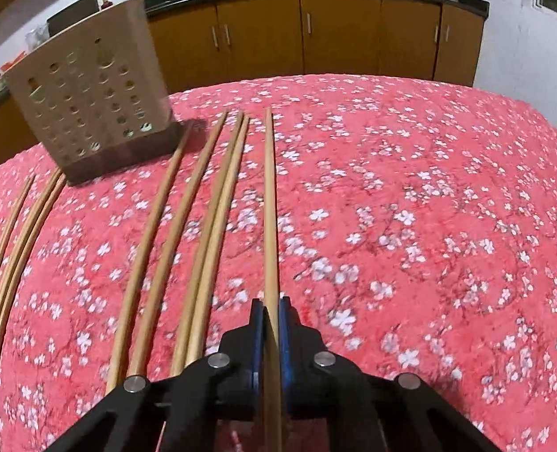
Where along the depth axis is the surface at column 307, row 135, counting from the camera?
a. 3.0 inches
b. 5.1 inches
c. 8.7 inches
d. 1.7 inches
c
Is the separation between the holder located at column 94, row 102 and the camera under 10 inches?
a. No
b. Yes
b
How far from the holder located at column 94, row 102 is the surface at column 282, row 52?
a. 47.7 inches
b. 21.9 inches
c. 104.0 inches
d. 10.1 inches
a
